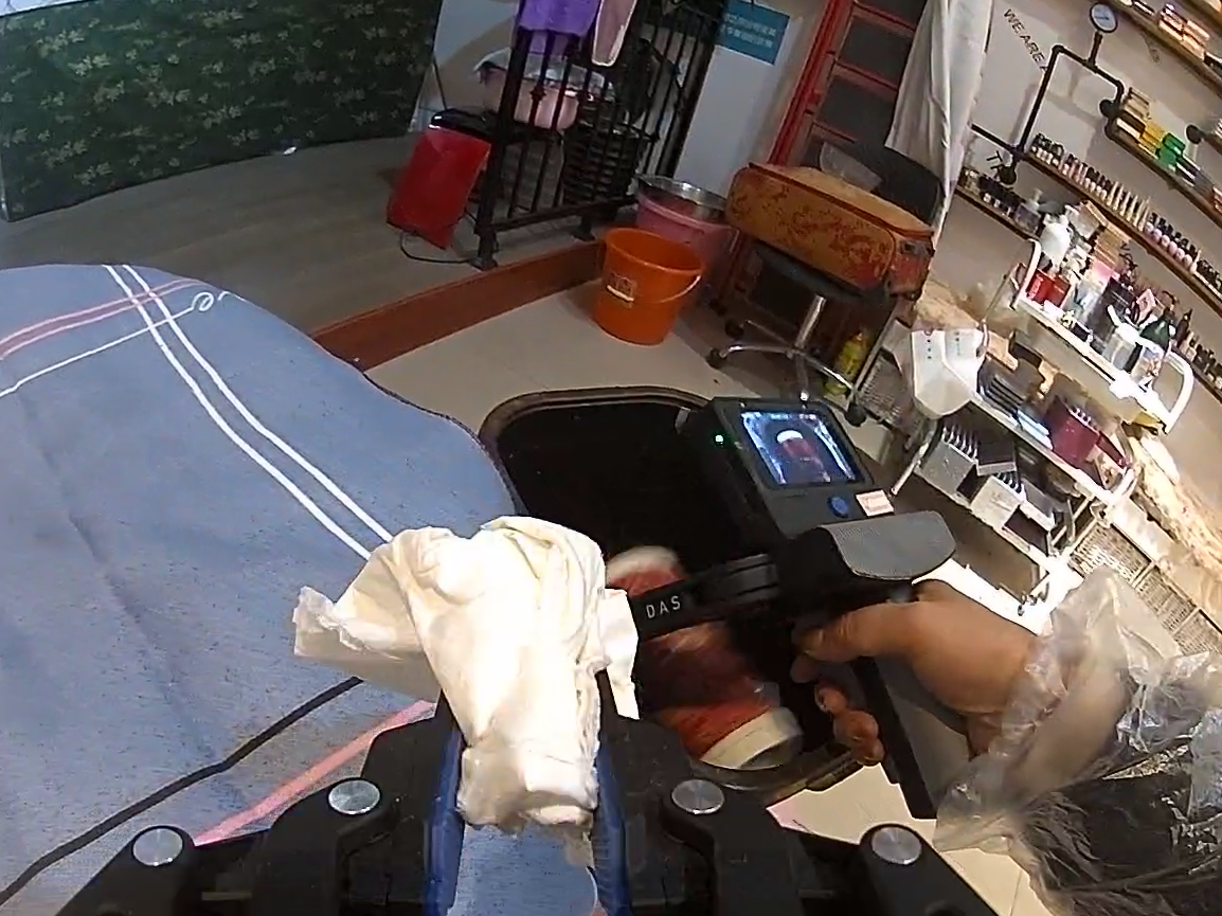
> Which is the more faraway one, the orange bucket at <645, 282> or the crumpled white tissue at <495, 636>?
the orange bucket
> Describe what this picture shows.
A gripper holds a crumpled white item beside a blue patterned cloth, while a hand grips a device with a small screen over a dark container, in a room with buckets, a wheeled seat and shelves of bottles.
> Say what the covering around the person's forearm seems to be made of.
It seems to be made of thin, clear plastic.
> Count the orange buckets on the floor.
There is one orange bucket on the floor.
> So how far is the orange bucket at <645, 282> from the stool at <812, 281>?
46 centimeters
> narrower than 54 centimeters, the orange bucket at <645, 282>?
yes
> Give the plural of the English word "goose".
The plural of "goose" is "geese".
